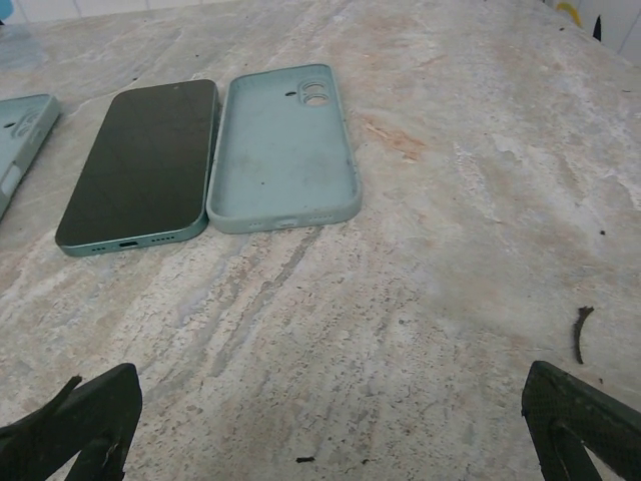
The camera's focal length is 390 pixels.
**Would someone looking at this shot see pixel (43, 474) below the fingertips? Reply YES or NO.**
YES

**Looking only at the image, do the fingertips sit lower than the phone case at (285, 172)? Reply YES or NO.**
YES

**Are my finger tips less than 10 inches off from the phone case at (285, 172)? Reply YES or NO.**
YES

